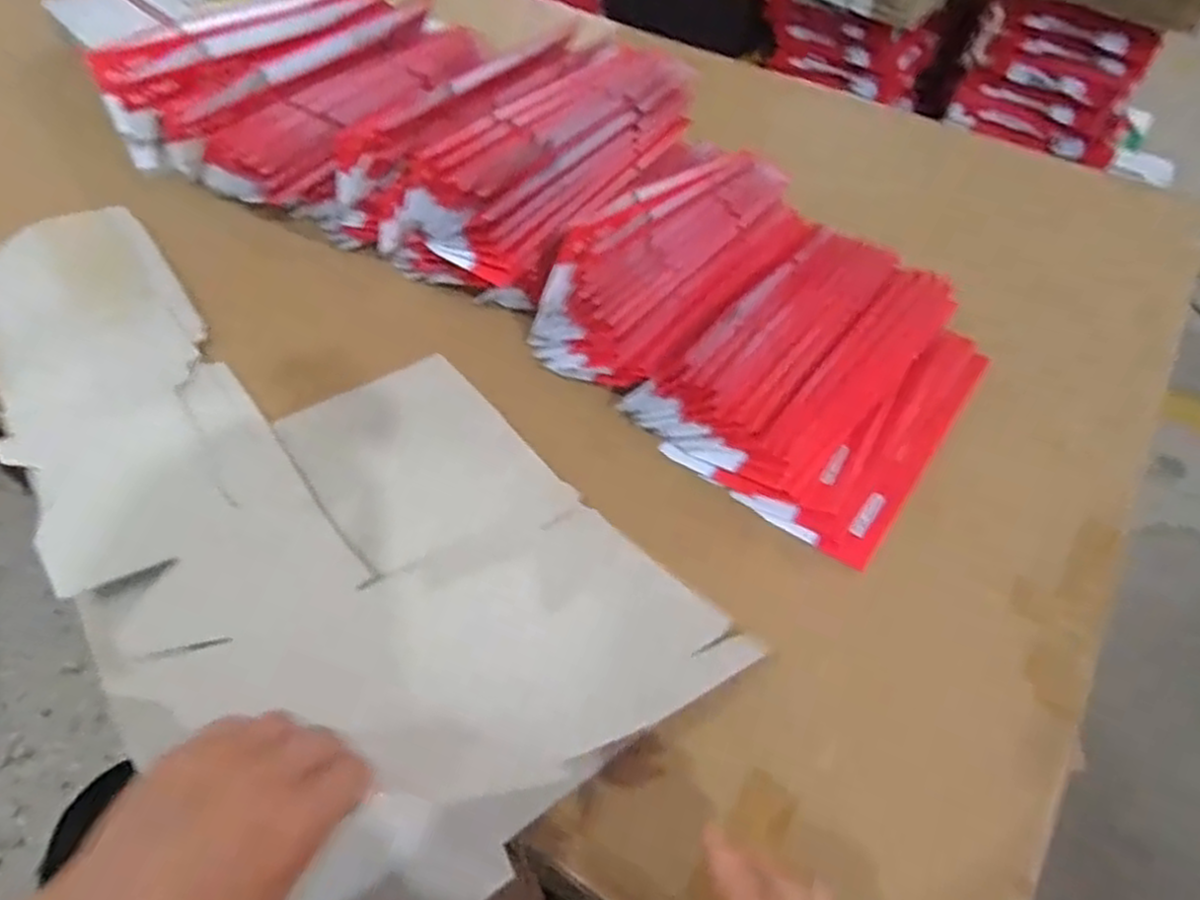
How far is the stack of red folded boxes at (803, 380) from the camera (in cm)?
73.9
